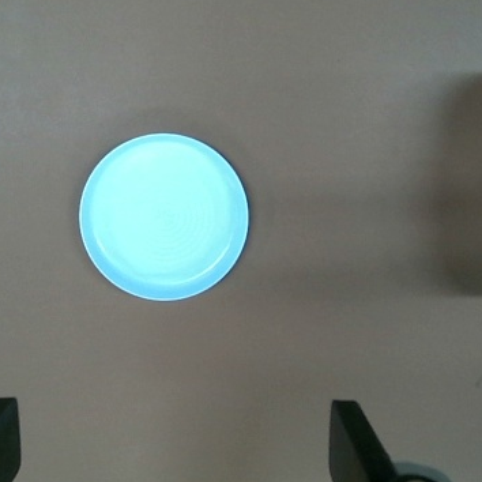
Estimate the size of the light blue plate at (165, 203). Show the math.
Physical size ~ 18.5 cm
Edge pixels: (105, 157), (223, 276)
Size in the image = sqrt((223 - 105)**2 + (276 - 157)**2) = 168 px
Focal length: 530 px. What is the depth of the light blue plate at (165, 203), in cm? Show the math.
Depth = focal length * physical size / size in the image = 530 * 18.5 / 168 = 58.4 cm
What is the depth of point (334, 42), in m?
0.572
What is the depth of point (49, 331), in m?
0.619
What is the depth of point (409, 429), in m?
0.653
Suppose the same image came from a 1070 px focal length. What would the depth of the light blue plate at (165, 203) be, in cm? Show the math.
Depth = focal length * physical size / size in the image = 1070 * 18.5 / 168 = 117.8 cm
